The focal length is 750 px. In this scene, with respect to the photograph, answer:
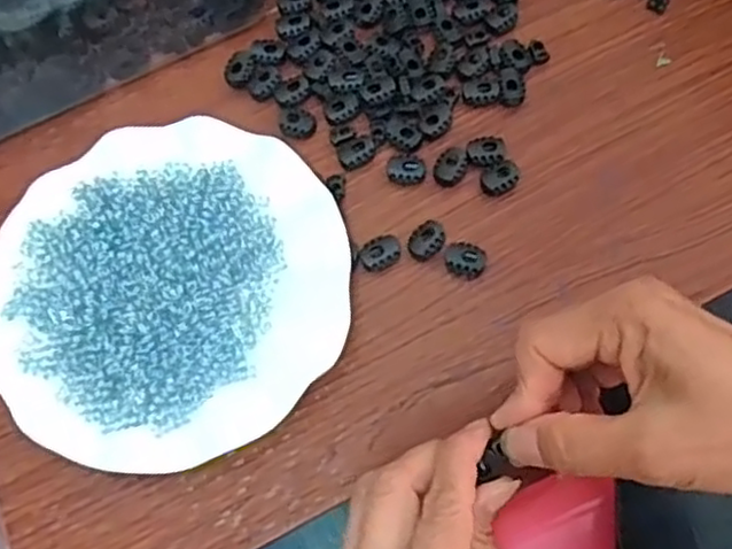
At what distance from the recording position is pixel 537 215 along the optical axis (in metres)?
0.413

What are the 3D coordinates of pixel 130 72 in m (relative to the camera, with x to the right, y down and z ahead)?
(-0.145, -0.125, 0.465)

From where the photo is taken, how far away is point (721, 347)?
26.6cm

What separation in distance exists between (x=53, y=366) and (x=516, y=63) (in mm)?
301

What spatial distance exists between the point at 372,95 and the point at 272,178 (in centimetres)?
7.5

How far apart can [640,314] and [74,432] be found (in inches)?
10.44

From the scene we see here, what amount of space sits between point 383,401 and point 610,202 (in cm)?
16.5

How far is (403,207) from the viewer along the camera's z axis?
42.3 cm

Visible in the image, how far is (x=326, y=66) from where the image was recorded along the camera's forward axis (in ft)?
1.472

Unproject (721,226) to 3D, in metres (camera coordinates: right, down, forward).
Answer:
(0.192, -0.026, 0.398)

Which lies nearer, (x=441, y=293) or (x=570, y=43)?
(x=441, y=293)

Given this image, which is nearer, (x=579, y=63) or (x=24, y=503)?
(x=24, y=503)

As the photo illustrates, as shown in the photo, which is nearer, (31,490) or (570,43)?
(31,490)

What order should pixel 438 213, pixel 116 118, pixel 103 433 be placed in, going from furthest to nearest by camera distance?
pixel 116 118
pixel 438 213
pixel 103 433

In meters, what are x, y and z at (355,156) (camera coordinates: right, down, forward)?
(-0.006, -0.067, 0.427)

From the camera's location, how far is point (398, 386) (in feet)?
1.308

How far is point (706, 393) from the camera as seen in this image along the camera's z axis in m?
0.261

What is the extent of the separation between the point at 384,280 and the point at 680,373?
181 mm

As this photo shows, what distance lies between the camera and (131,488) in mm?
390

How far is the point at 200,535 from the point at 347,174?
20.2 centimetres

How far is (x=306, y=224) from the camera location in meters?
0.403

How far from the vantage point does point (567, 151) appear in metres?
0.425

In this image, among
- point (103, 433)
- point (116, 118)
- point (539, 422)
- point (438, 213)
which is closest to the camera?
point (539, 422)
